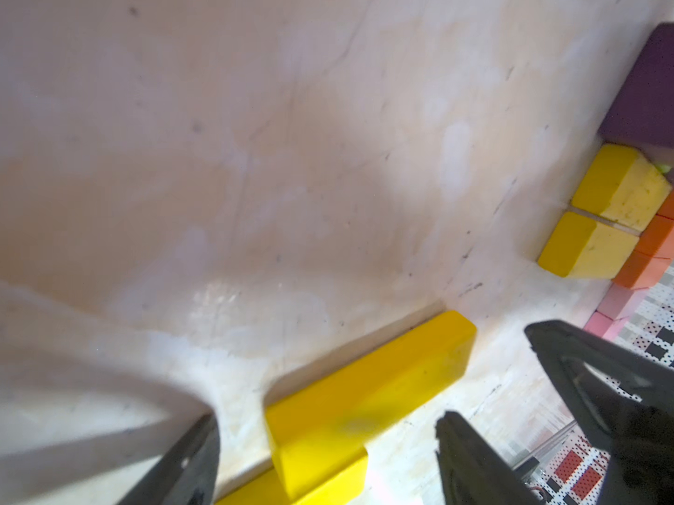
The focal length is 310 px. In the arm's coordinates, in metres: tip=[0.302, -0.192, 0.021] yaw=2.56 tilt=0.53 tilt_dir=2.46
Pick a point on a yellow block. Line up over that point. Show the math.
Yellow block: at (322, 422)
Spot straight below the gripper: (325, 431)
Gap right in the image ≈ -0.001 m
Gap up in the image ≈ 0.004 m
Image right, in the arm's axes = (cos(yaw), sin(yaw)) = (cos(2.56), sin(2.56)) = (-0.836, 0.549)
Image up, in the arm's axes = (-sin(yaw), cos(yaw)) = (-0.549, -0.836)
Move = gap right · image right + gap up · image up = -0.001 · (-0.836, 0.549) + 0.004 · (-0.549, -0.836) = (-0.001, -0.004) m
Goal = tip + move = (0.302, -0.192) + (-0.001, -0.004) = (0.301, -0.196) m
Length of the move = √((-0.001)² + (-0.004)²) = 0.004 m
Lined up before moving (within 0.02 m)? 0.004 < 0.02, so yes
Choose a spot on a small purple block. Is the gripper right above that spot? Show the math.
Small purple block: at (663, 116)
Spot straight below the gripper: (325, 431)
Gap right in the image ≈ 0.136 m
Gap up in the image ≈ 0.075 m
Image right, in the arm's axes = (cos(yaw), sin(yaw)) = (cos(2.56), sin(2.56)) = (-0.836, 0.549)
Image up, in the arm's axes = (-sin(yaw), cos(yaw)) = (-0.549, -0.836)
Move = gap right · image right + gap up · image up = 0.136 · (-0.836, 0.549) + 0.075 · (-0.549, -0.836) = (-0.155, 0.012) m
Goal = tip + move = (0.302, -0.192) + (-0.155, 0.012) = (0.147, -0.180) m
Length of the move = √((-0.155)² + 0.012²) = 0.155 m
Lined up (within 0.02 m)? 0.155 ≥ 0.02, so no
